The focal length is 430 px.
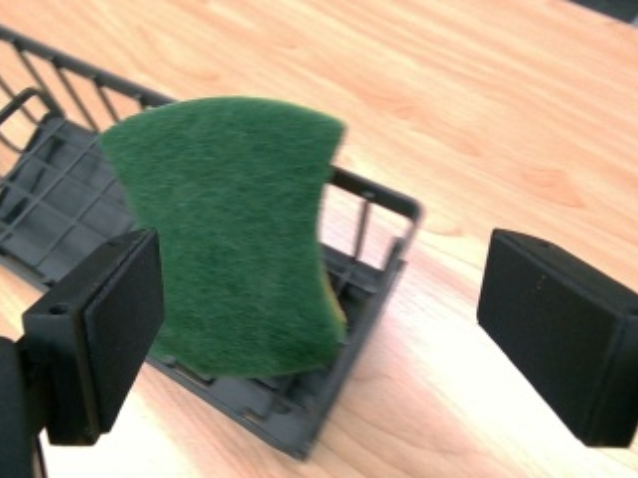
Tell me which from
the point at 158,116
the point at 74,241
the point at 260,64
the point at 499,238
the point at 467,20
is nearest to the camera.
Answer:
the point at 499,238

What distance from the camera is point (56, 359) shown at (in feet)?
0.20

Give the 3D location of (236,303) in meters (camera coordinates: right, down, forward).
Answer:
(-0.029, 0.022, 0.148)

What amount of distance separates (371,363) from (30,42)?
230 mm

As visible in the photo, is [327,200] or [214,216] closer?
[214,216]

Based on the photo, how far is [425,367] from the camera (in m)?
0.23

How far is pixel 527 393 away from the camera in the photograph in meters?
0.22

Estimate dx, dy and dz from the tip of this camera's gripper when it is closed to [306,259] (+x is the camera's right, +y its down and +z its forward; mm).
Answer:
(-5, 0, 30)

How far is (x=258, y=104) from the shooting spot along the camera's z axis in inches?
5.01

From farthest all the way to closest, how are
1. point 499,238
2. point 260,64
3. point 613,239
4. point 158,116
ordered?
point 260,64
point 613,239
point 158,116
point 499,238

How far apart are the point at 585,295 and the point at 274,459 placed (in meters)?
0.18

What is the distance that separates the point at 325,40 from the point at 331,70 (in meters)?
0.03

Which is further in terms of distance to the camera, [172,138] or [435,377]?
[435,377]

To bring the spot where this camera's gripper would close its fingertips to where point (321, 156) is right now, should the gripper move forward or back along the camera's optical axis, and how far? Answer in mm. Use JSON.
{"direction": "forward", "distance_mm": 20}

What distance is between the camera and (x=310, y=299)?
0.488 ft

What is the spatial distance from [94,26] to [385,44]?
241 millimetres

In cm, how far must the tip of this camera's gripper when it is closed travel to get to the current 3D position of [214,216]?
4.3

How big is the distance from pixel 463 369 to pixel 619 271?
10.8 centimetres

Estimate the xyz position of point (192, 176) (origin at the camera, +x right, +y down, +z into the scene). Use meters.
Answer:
(-0.039, -0.019, 0.132)

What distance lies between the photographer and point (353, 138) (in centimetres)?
29.5

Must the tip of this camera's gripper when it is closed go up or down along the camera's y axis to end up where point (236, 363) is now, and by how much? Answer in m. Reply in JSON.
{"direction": "down", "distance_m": 0.039}

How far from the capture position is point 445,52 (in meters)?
0.33

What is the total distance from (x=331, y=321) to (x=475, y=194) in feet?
0.53

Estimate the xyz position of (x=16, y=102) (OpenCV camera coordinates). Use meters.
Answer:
(-0.171, -0.077, 0.231)

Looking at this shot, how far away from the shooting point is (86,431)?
2.55 inches

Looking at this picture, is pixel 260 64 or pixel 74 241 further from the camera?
pixel 260 64

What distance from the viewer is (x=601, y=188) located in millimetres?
278
